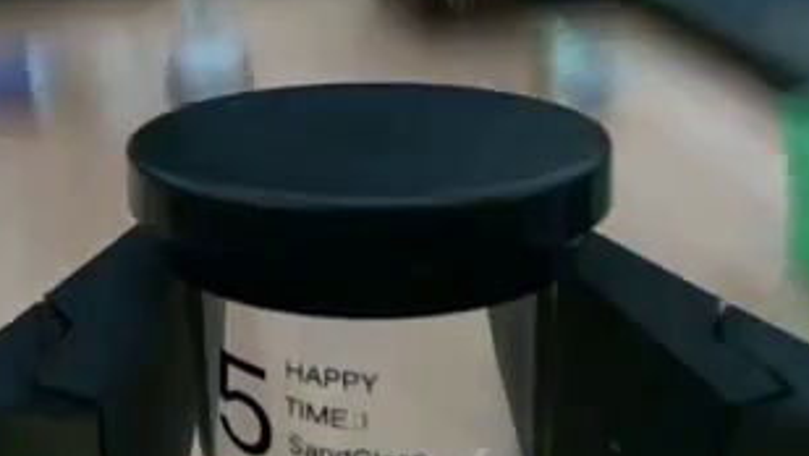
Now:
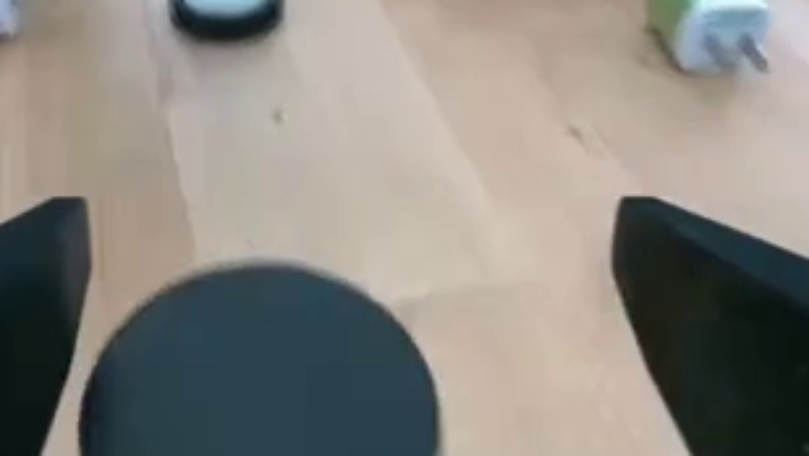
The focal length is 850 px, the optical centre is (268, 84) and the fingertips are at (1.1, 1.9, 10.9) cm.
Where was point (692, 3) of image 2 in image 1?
[557, 65]
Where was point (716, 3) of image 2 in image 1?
[574, 65]
